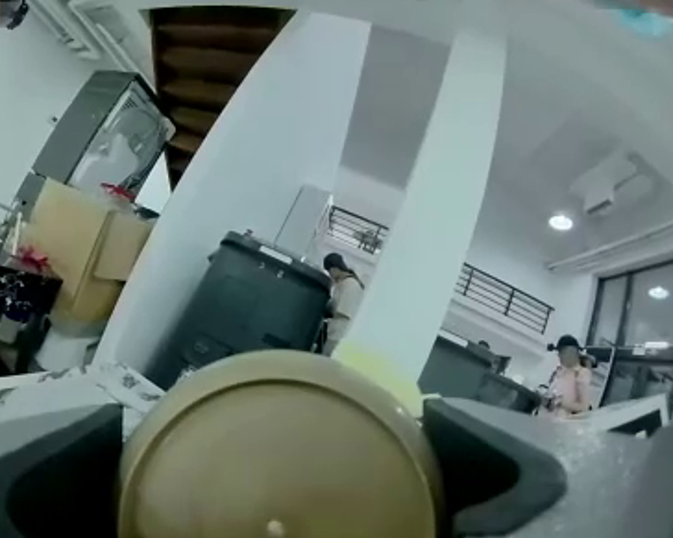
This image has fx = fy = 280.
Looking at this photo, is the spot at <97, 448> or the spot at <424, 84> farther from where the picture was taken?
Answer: The spot at <424, 84>
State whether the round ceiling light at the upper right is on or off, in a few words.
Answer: It is on.
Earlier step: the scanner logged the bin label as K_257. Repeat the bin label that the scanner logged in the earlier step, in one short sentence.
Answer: The scanner logged the bin label as K_257.
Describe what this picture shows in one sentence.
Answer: A tilted wide-angle view of a white indoor workspace shows a round tan object close to the camera between dark gripper parts, with large dark bins, cardboard boxes and people wearing caps in the background.
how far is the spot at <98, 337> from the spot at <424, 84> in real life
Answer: 4118 millimetres
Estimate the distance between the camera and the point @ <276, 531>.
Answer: 67 millimetres
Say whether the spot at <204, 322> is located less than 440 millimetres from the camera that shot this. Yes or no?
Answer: No
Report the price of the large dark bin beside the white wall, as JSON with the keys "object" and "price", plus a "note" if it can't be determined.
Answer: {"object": "large dark bin", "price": null, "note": "The price can't be determined from the photo."}
